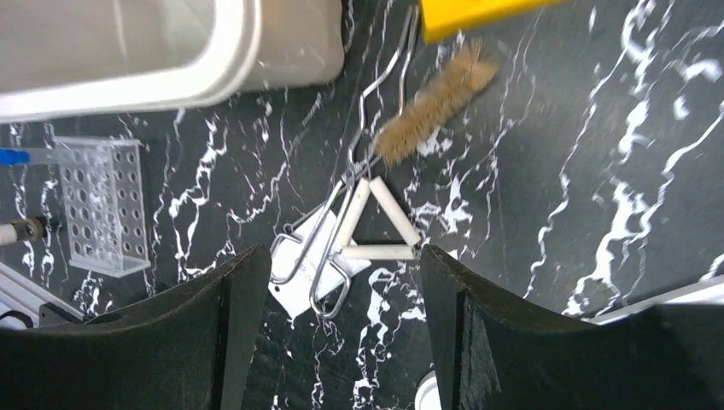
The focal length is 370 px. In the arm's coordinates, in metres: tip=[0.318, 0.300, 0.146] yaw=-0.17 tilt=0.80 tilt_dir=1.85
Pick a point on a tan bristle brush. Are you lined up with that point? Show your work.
Tan bristle brush: at (466, 76)
Where the gripper would land, going straight down: (422, 205)
Gap right in the picture ≈ 0.030 m
Gap up in the picture ≈ 0.083 m
Picture right, in the arm's axes = (cos(yaw), sin(yaw)) = (cos(-0.17), sin(-0.17)) = (0.986, -0.169)
Picture up, in the arm's axes = (-sin(yaw), cos(yaw)) = (0.169, 0.986)
Move = gap right × picture right + gap up × picture up = 0.030 × (0.986, -0.169) + 0.083 × (0.169, 0.986) = (0.044, 0.077) m
Target = tip + move = (0.318, 0.300) + (0.044, 0.077) = (0.362, 0.377) m
Distance to move = √(0.044² + 0.077²) = 0.089 m
Lined up (within 0.02 m)? 0.089 ≥ 0.02, so no
